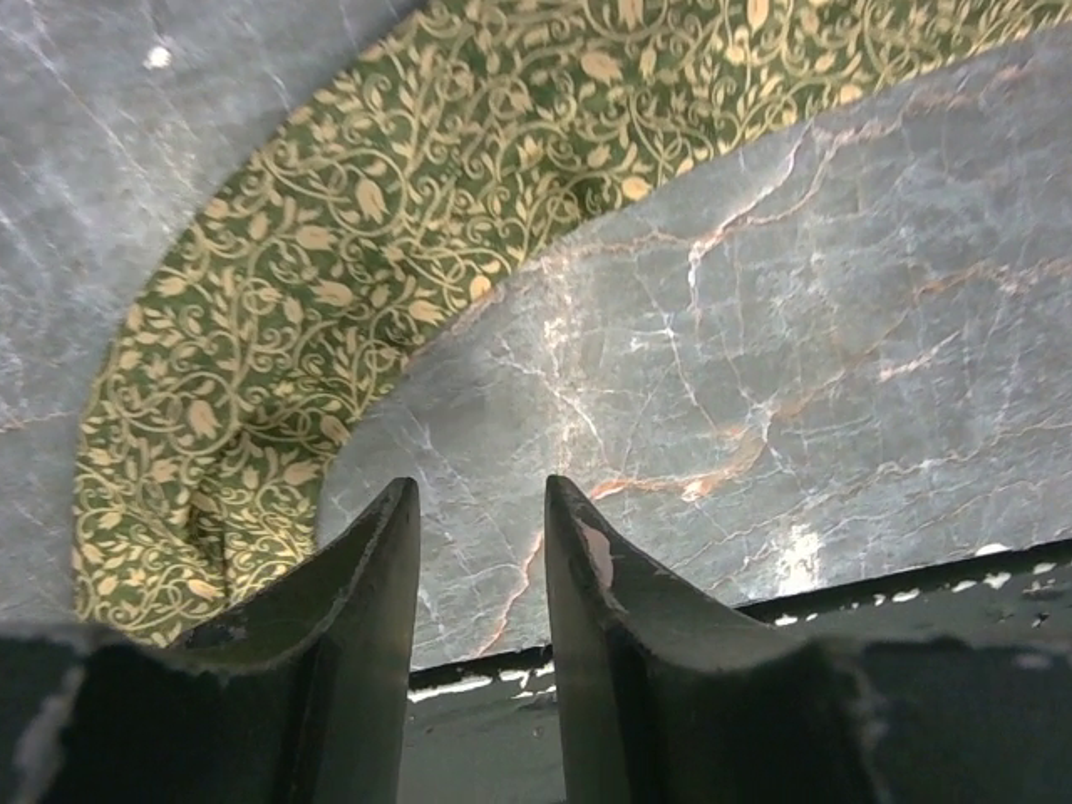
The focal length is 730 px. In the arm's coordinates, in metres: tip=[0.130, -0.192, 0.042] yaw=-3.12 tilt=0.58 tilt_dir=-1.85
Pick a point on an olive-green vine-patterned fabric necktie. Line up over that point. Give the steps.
Olive-green vine-patterned fabric necktie: at (523, 109)
Where the gripper would land: (455, 437)
Offset right in the picture ≈ 0.014 m
Offset up in the picture ≈ 0.076 m
Picture right, in the arm's axes = (cos(yaw), sin(yaw)) = (cos(-3.12), sin(-3.12)) = (-1.000, -0.022)
Picture up, in the arm's axes = (-sin(yaw), cos(yaw)) = (0.022, -1.000)
Move = offset right × picture right + offset up × picture up = 0.014 × (-1.000, -0.022) + 0.076 × (0.022, -1.000) = (-0.012, -0.076) m
New position = tip + move = (0.130, -0.192) + (-0.012, -0.076) = (0.118, -0.268) m
Length of the move = √((-0.012)² + (-0.076)²) = 0.077 m
Lined up to begin with (within 0.02 m)? 0.077 ≥ 0.02, so no
